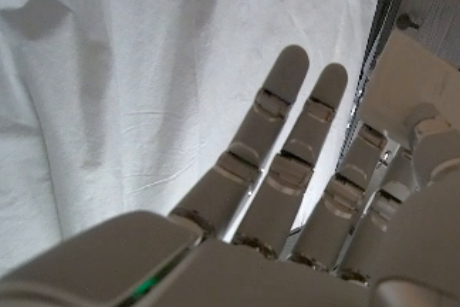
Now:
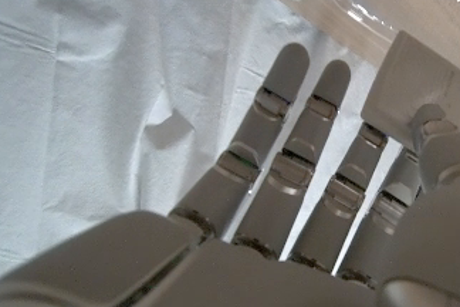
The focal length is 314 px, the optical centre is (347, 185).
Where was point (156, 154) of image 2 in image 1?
[31, 46]
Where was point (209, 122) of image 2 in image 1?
[87, 0]
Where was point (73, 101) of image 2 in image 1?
out of view
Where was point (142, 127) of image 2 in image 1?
out of view
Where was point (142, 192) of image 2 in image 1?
[33, 95]
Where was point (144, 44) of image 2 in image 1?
out of view
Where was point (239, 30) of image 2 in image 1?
out of view
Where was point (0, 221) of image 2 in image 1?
out of view
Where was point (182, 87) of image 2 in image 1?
out of view
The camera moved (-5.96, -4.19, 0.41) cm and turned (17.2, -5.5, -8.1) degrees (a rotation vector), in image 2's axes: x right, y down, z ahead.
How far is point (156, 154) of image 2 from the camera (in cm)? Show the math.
Same point in image 1: (31, 46)
Lens distortion: small, but non-square pixels can throw off triangulation
Depth by eye ≈ 49.8 cm
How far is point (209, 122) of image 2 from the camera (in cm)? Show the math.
Same point in image 1: (87, 0)
Lens distortion: small, but non-square pixels can throw off triangulation
Depth by eye ≈ 54.5 cm
